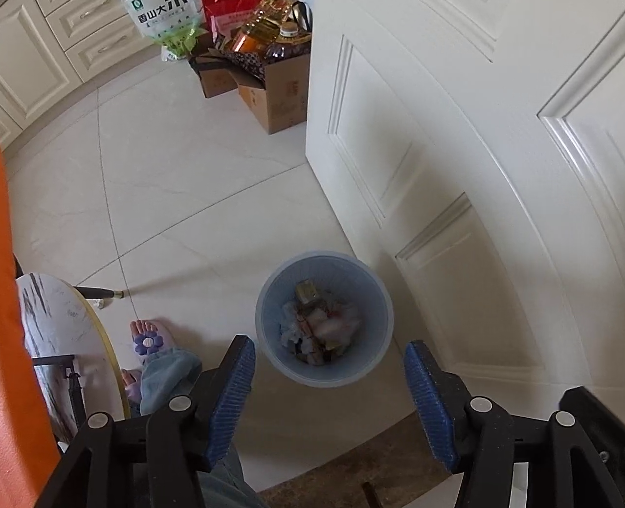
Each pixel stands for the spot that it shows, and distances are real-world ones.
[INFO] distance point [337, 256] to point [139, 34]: 128 cm
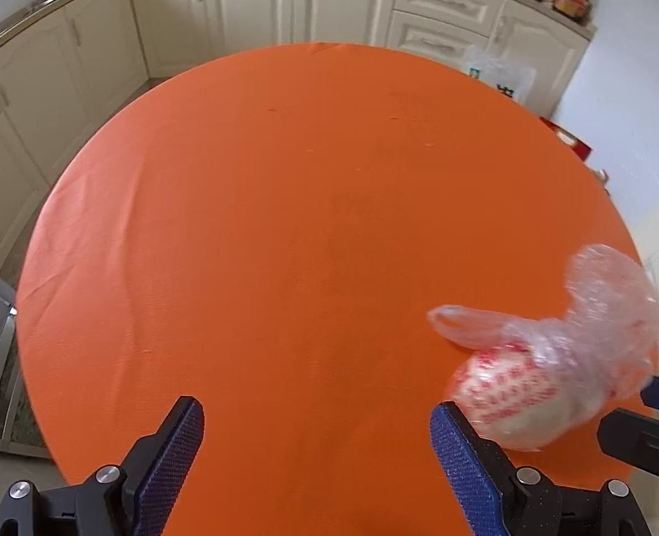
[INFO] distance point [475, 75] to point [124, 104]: 161 cm
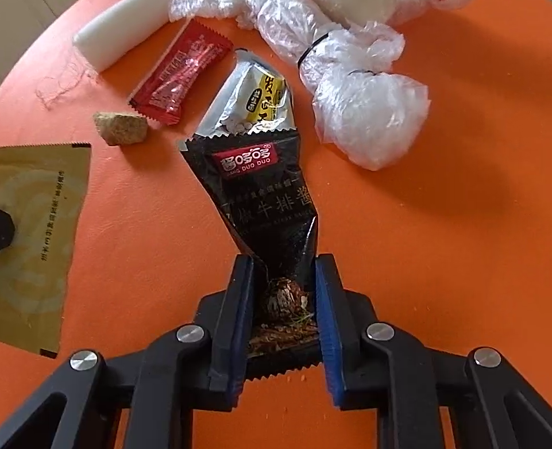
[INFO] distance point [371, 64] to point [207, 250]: 12 cm
